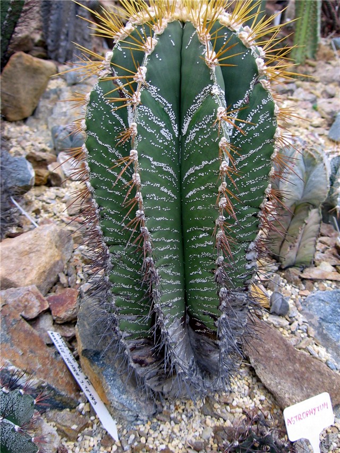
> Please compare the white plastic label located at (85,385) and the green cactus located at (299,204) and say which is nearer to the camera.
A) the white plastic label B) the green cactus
A
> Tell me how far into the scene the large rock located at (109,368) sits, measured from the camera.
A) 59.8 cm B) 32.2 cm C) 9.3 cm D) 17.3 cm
A
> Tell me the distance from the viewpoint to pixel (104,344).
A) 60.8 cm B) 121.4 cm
A
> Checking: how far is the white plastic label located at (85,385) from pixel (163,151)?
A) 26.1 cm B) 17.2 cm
A
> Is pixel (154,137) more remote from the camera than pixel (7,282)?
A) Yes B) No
B
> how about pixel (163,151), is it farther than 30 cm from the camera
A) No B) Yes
B
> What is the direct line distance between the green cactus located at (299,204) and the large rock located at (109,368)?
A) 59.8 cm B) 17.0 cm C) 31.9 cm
C
